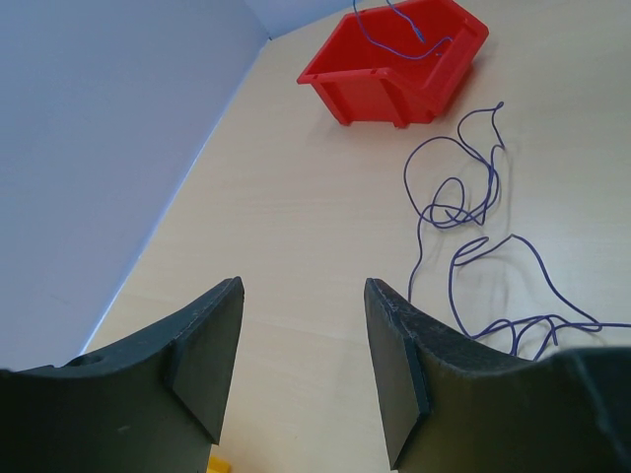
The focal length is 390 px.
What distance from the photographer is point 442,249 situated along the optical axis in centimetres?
32.8

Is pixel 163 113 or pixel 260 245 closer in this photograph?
pixel 260 245

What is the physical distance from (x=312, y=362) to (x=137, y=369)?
0.285 m

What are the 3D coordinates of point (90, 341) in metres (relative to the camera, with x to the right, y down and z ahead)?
(-0.336, 0.146, 0.563)

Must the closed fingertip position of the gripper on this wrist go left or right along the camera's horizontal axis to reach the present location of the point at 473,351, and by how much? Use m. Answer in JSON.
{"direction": "right", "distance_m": 0.037}

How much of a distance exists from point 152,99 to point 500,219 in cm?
58.0

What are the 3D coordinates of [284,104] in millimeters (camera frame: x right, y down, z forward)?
(-55, -224, 628)

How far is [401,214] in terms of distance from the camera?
37.4 cm

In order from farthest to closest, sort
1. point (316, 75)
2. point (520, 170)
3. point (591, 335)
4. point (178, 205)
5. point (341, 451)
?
point (178, 205), point (316, 75), point (520, 170), point (341, 451), point (591, 335)

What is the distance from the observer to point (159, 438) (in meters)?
0.075

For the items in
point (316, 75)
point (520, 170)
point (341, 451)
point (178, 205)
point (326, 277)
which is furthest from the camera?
point (178, 205)

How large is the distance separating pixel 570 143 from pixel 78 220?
60.9 centimetres

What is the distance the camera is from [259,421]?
334mm

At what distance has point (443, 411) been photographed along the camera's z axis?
61 mm

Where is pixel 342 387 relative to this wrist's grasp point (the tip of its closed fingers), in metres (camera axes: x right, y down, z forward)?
(0.025, 0.101, 0.160)

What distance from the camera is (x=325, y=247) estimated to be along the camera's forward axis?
0.405 m

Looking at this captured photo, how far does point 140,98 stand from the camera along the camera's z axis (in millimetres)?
623

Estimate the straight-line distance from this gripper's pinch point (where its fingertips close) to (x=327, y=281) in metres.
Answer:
0.230

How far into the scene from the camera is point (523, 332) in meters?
0.260

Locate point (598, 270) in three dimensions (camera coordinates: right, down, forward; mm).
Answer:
(188, 19, 255)

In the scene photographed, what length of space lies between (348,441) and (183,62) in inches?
26.38

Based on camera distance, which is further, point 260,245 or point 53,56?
point 53,56

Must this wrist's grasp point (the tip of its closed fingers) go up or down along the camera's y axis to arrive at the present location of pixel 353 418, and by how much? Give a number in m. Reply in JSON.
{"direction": "down", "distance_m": 0.117}

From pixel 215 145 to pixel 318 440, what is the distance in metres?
0.544

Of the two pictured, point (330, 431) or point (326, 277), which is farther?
point (326, 277)

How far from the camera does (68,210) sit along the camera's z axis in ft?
1.789

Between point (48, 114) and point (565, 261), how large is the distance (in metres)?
0.628
